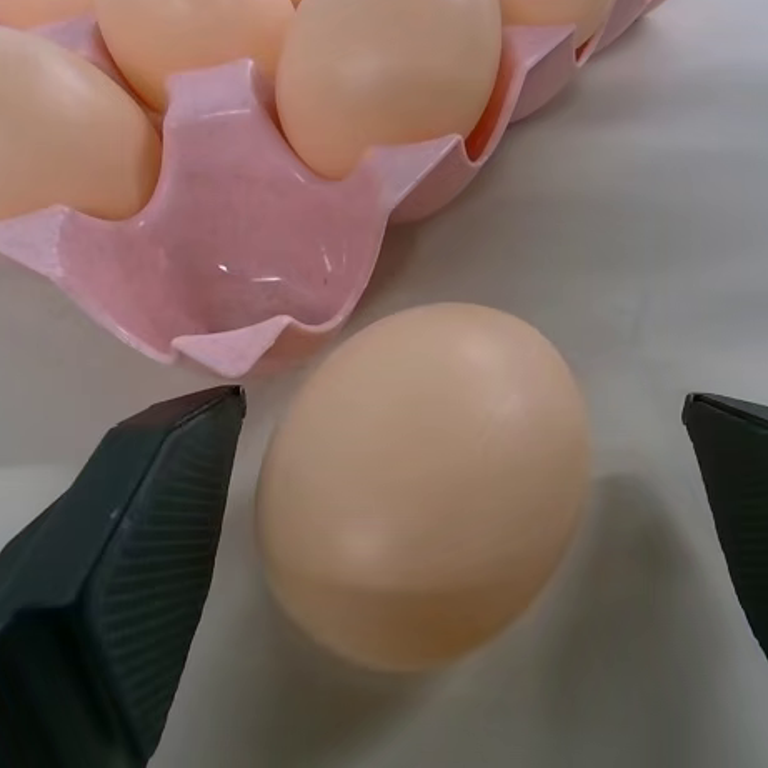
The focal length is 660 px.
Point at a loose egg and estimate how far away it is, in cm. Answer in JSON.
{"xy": [423, 485], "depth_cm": 7.4}
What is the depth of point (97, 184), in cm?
11.6
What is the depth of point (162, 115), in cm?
13.0
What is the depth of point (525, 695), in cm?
8.7
